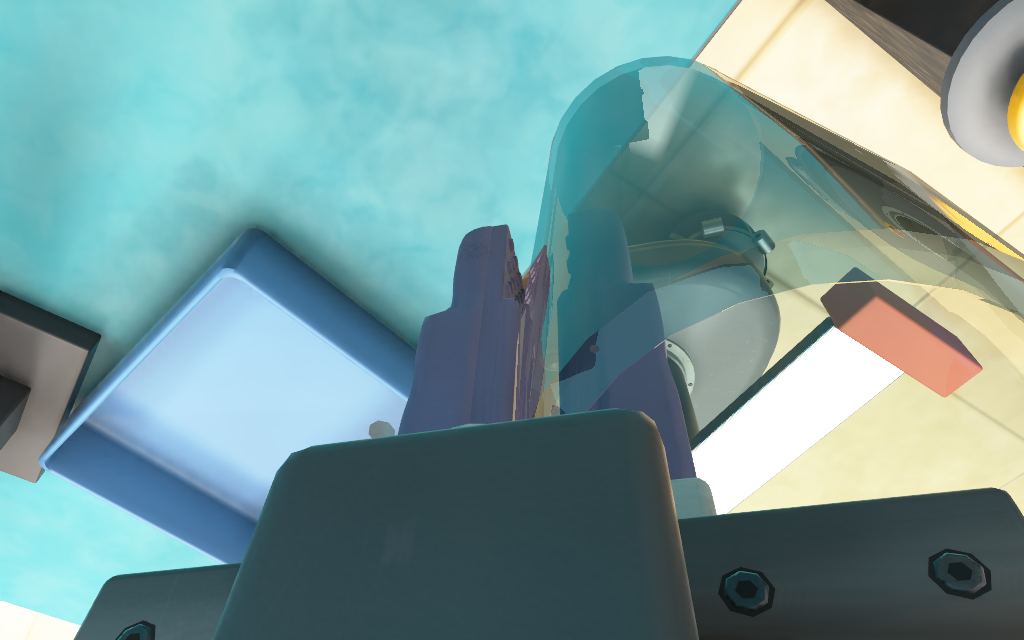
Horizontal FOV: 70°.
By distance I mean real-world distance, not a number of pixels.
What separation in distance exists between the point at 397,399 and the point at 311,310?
11.8 cm

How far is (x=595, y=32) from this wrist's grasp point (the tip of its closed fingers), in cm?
27.8

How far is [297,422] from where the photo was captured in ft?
1.813

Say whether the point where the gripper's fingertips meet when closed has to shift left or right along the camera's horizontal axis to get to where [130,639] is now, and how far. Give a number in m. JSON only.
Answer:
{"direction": "left", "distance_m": 0.047}

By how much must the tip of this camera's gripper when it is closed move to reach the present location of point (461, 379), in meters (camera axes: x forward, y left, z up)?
(-0.046, 0.016, -0.019)

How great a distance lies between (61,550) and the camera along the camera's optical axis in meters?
0.652

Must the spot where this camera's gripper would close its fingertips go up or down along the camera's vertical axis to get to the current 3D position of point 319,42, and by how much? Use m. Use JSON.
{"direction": "up", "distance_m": 0.141}

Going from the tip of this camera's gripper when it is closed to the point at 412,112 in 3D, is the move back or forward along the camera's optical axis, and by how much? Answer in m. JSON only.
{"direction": "forward", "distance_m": 0.260}

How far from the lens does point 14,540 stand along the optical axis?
64.5cm

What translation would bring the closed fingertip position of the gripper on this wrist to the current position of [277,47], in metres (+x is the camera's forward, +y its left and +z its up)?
(0.240, 0.137, 0.139)

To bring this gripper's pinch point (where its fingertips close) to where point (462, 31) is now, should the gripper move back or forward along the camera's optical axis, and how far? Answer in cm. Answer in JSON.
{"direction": "forward", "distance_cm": 23.4}

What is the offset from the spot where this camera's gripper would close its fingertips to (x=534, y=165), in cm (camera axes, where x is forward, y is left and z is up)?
(27.9, -0.5, 8.3)

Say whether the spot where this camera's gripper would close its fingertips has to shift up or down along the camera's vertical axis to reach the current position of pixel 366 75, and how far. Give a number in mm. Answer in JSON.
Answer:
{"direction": "up", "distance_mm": 127}

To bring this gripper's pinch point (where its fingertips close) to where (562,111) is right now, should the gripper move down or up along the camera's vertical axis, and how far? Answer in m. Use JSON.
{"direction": "up", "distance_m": 0.110}

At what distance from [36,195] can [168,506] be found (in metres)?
0.251

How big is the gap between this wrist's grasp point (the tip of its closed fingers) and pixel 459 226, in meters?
0.309

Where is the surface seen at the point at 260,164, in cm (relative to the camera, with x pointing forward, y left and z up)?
(43.7, 15.2, 9.4)

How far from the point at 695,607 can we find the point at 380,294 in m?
0.441

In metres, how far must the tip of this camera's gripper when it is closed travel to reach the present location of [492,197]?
0.299

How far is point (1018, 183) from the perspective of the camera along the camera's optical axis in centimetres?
127.9
